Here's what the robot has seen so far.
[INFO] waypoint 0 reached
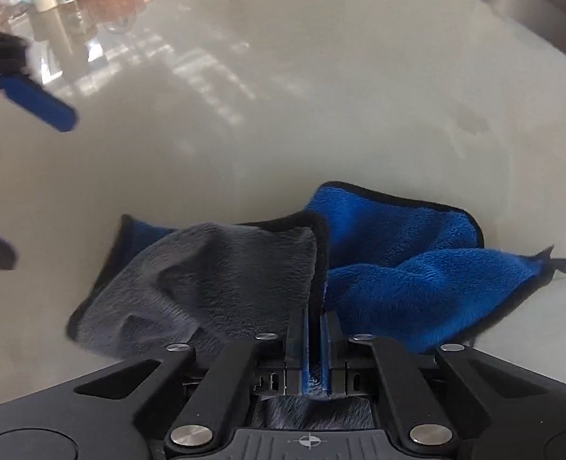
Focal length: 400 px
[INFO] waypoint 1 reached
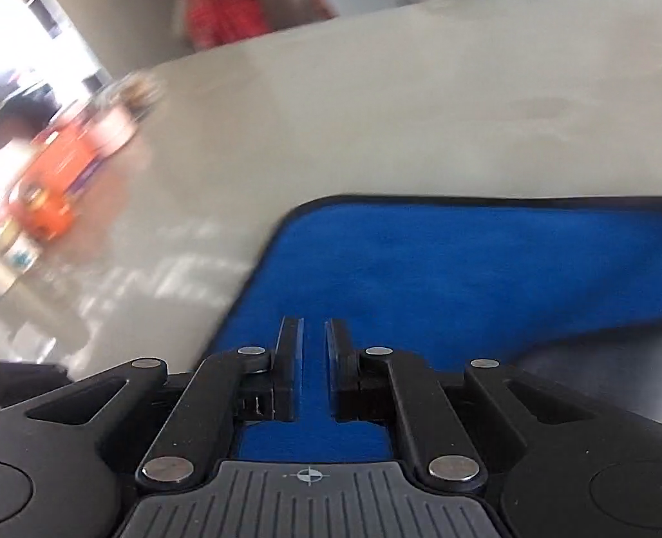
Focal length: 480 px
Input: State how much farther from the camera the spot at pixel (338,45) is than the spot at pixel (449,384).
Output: 19.9in.
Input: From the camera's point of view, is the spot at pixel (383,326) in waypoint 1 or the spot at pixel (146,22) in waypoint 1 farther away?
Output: The spot at pixel (146,22) in waypoint 1.
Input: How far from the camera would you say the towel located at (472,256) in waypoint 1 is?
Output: 11.3in.
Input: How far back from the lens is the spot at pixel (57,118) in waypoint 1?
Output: 28.9in.
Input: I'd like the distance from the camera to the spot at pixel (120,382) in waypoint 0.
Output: 3.0in.
